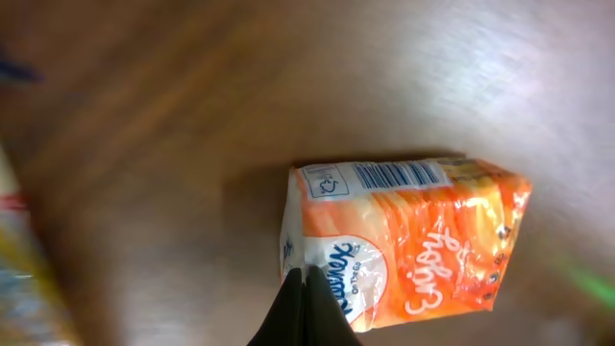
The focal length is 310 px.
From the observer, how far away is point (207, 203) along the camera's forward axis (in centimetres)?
10.1

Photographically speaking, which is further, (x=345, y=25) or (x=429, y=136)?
(x=429, y=136)

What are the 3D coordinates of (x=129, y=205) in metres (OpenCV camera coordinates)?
(-0.055, 0.010, 0.095)

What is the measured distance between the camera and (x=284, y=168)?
0.10m

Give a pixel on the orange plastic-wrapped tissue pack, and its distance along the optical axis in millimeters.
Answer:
(433,240), 95 millimeters

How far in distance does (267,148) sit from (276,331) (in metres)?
0.06

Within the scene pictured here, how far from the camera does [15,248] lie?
9.2 centimetres

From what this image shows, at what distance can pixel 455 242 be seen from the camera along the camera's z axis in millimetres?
97

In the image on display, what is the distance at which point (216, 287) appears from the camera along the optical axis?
4.51 inches

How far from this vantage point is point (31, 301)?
0.326 feet

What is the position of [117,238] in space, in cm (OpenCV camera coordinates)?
(-6.1, 2.1, 9.8)

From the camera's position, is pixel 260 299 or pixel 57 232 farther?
pixel 260 299

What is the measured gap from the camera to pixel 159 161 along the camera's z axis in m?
0.09

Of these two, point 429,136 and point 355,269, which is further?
point 429,136

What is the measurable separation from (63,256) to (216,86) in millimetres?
72

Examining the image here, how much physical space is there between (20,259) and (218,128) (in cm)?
7.2

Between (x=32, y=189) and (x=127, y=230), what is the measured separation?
27 mm

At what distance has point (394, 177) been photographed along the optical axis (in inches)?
3.92
